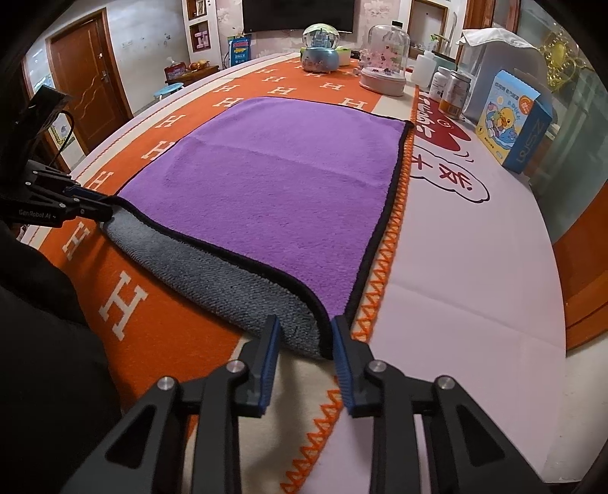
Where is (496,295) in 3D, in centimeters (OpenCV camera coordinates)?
(17.5, 3.2, 15.8)

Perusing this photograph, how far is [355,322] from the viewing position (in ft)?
0.484

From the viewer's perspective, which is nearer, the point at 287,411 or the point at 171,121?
the point at 287,411

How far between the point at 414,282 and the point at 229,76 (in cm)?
69.7

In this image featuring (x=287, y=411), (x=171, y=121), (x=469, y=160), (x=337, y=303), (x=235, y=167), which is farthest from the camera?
(x=171, y=121)

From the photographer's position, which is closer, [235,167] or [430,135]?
[235,167]

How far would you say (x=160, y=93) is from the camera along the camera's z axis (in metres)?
1.424

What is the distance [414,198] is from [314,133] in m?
0.147

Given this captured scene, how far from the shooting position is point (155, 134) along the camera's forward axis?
0.301 metres

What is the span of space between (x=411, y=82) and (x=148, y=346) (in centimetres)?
85.9

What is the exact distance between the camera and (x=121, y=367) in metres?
0.121

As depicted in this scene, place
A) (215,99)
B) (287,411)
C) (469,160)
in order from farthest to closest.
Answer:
(215,99)
(469,160)
(287,411)

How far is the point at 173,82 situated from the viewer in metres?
1.665

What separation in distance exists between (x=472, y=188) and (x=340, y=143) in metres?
0.182

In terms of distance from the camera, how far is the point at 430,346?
0.455 feet

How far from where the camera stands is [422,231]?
0.192 meters

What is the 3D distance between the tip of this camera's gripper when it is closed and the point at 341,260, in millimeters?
59

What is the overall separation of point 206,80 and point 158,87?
351.8 cm

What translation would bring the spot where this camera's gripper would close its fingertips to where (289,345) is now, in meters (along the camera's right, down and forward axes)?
(-0.010, 0.013, 0.001)

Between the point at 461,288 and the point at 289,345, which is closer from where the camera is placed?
the point at 289,345

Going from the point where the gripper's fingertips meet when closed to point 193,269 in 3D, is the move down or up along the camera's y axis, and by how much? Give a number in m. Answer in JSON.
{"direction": "up", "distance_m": 0.031}

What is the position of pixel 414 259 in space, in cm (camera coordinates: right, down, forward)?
(8.9, -0.1, 17.5)

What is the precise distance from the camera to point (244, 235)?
7.02 inches

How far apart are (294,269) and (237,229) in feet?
0.195

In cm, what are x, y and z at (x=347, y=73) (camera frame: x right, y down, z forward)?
(11.9, -52.6, 48.8)

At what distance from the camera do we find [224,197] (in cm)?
20.1

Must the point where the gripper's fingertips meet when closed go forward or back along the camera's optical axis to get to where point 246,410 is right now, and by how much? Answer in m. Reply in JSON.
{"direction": "back", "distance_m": 0.065}
